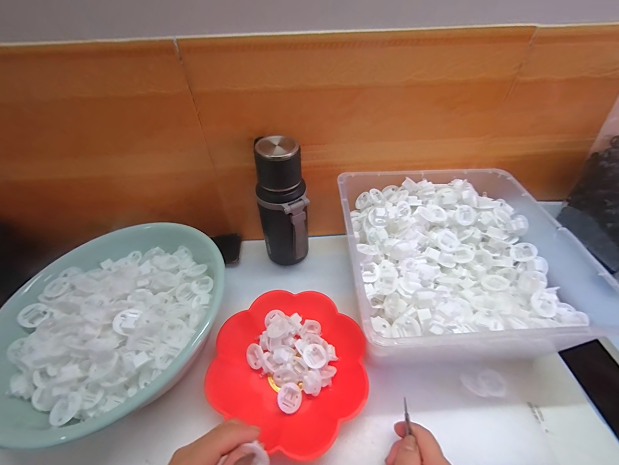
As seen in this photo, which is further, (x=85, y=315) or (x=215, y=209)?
(x=215, y=209)

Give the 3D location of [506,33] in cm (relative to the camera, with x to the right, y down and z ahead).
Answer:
(25.4, -25.5, 34.9)

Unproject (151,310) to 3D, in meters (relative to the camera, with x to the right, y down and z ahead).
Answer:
(-0.214, 0.105, 0.368)

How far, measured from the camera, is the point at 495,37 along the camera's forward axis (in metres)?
0.35

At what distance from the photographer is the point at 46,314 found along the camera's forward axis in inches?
14.86

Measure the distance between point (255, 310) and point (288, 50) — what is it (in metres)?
0.36

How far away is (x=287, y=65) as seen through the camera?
1.170 feet

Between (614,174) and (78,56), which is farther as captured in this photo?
(614,174)

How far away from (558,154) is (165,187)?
0.69 m

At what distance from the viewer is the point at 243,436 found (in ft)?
0.79

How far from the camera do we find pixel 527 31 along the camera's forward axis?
1.146 feet

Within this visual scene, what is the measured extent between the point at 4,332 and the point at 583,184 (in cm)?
88.2

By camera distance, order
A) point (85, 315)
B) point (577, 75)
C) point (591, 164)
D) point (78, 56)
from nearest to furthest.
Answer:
1. point (78, 56)
2. point (85, 315)
3. point (577, 75)
4. point (591, 164)

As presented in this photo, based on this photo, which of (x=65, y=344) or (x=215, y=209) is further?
(x=215, y=209)

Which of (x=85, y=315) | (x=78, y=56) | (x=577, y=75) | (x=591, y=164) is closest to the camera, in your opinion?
(x=78, y=56)

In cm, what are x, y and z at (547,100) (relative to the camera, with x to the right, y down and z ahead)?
(35.8, -19.9, 40.8)

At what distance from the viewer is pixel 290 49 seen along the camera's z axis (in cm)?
34.6

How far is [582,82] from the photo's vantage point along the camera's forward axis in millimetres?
391

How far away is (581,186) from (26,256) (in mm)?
981

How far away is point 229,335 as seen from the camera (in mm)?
388

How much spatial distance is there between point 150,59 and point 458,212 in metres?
0.49

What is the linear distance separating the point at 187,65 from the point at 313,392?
1.469 feet

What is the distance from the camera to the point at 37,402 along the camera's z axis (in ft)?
1.04
